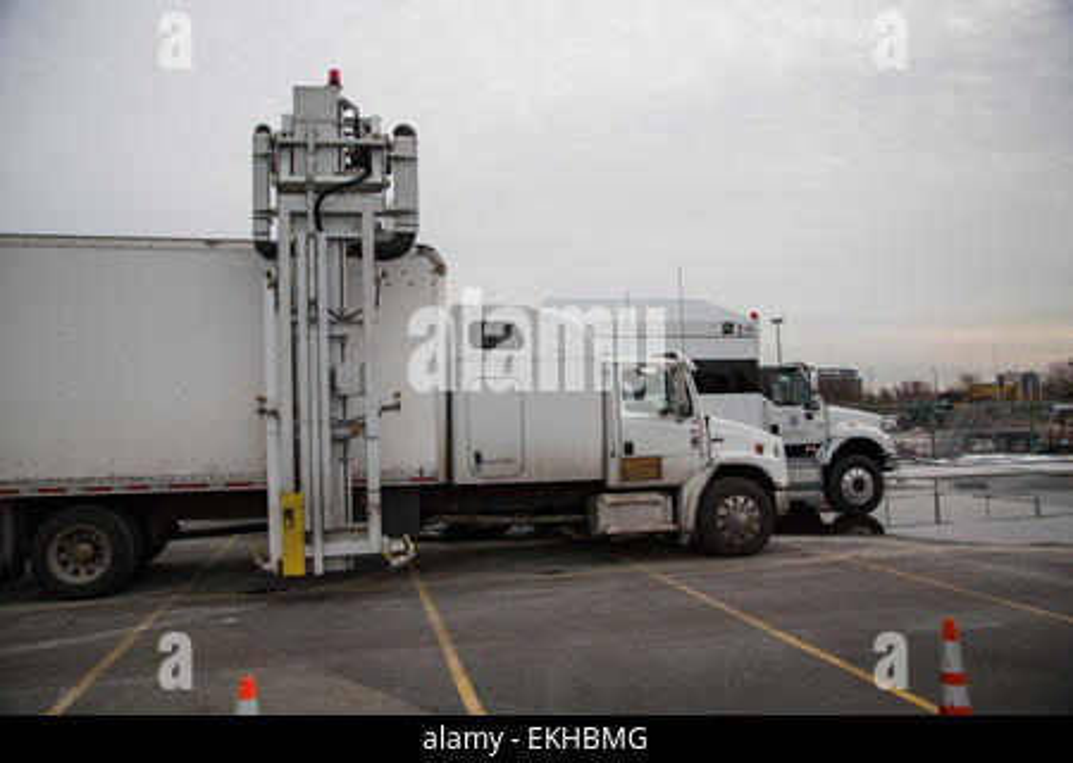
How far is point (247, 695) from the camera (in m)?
3.508
